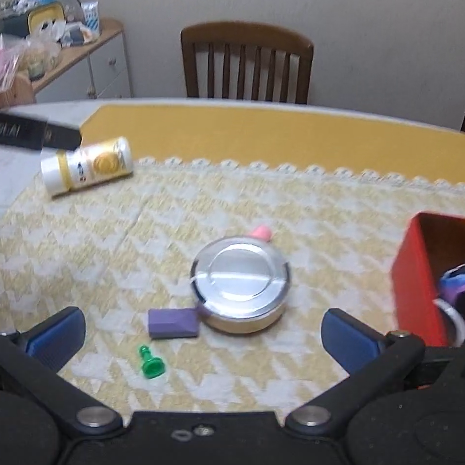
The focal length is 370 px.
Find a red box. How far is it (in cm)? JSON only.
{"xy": [416, 279], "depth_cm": 23.5}
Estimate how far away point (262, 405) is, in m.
0.225
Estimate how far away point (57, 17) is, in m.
0.908
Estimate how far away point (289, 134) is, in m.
0.495
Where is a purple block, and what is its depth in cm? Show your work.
Pixel: (174, 323)
Opposite edges: (147, 324), (199, 322)
Size in pixels = √((199 - 147)² + (324 - 322)²) = 52 px
True size ≈ 3.8 cm
Distance from the camera = focal length · true size / size in pixels = 370 · 3.8 / 52 = 27.0 cm
